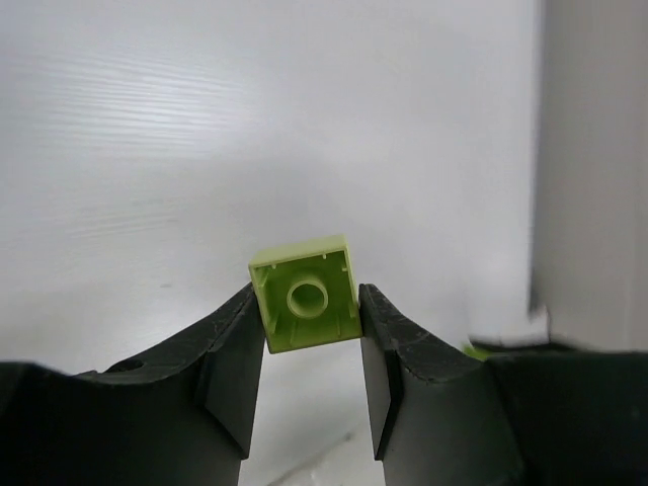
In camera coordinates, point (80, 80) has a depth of 24.4 cm.
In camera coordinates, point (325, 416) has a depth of 41.3 cm.
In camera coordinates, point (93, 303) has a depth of 26.2 cm.
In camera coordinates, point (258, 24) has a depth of 31.8 cm.
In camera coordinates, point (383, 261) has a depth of 44.6 cm.
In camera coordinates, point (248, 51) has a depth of 31.5 cm.
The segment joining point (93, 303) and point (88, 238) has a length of 4.4 cm.
